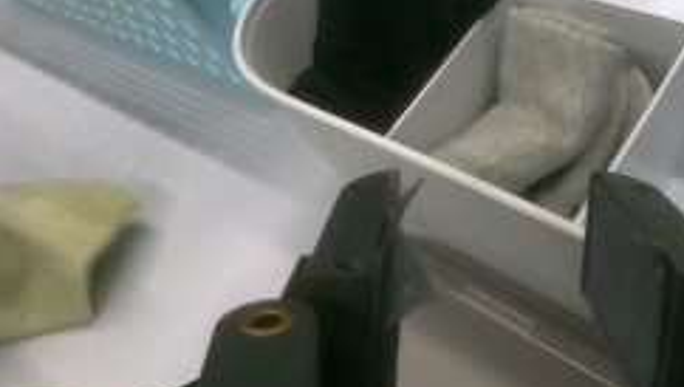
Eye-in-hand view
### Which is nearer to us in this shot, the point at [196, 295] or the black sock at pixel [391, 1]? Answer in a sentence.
It looks like the black sock at pixel [391, 1] is nearer.

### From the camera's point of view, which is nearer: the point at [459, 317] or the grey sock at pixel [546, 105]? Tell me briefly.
Going with the grey sock at pixel [546, 105].

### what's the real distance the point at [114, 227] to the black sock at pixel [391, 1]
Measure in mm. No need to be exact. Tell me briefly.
Around 158 millimetres.

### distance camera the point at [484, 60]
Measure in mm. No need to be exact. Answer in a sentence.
It's 192 millimetres away.

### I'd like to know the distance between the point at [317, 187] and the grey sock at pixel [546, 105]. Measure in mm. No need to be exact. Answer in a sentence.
My estimate is 109 millimetres.

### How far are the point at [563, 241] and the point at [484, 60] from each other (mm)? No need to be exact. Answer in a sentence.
They're about 92 millimetres apart.

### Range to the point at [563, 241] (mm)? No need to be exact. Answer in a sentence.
It's 116 millimetres away.

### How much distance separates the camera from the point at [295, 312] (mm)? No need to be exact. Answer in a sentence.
It's about 72 millimetres away.

